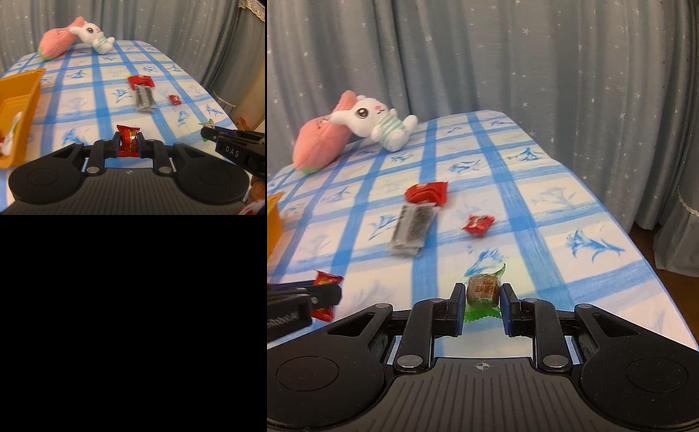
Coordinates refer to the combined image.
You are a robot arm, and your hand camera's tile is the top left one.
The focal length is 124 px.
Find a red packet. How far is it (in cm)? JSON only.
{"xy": [140, 81], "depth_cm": 31.9}
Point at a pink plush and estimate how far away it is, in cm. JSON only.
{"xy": [56, 42], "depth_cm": 37.7}
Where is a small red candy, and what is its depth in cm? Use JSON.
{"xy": [174, 99], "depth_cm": 28.9}
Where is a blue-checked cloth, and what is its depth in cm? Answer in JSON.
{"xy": [106, 92], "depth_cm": 30.8}
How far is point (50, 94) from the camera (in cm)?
28.3
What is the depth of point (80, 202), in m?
0.036
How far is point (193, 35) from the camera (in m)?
0.813
